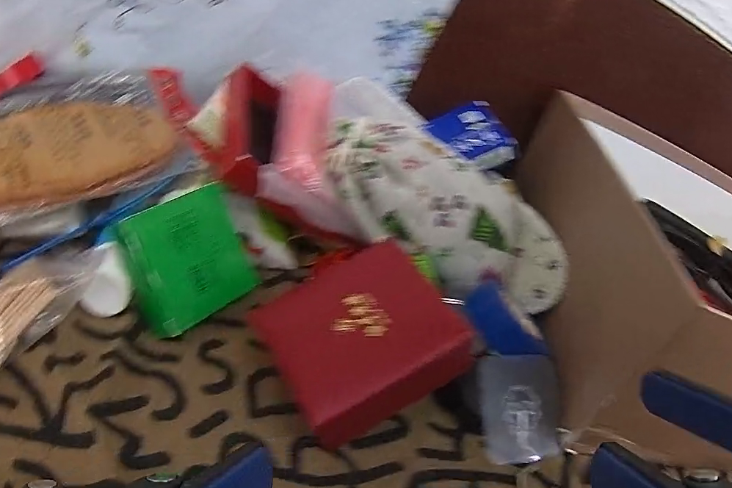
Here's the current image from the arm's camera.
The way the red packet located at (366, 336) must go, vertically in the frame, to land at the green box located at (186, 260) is up.
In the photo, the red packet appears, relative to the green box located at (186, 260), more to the right.
